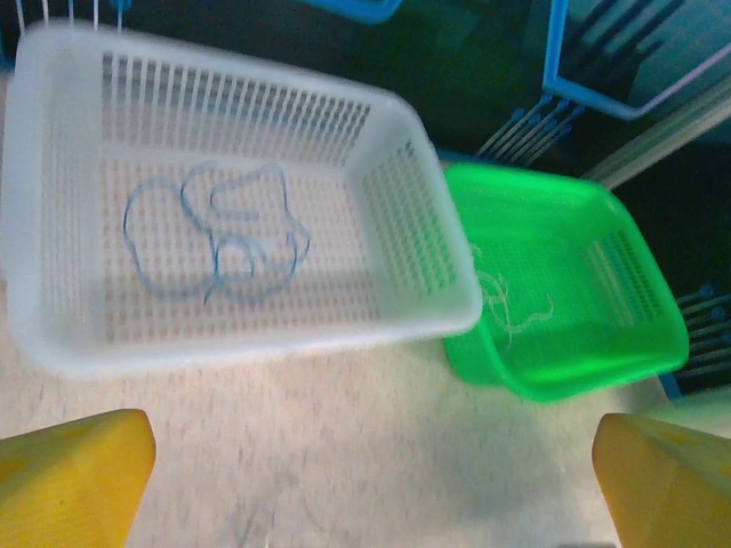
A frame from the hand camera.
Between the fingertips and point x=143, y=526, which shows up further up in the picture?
In the picture, the fingertips appear further up.
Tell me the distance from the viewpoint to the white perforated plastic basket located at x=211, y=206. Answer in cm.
Roughly 42.5 centimetres from the viewpoint.
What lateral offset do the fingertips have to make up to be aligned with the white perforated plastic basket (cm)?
About 15.5 centimetres left, I think.
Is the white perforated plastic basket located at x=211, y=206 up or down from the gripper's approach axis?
Move down.
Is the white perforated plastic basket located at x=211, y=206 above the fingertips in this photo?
Yes.
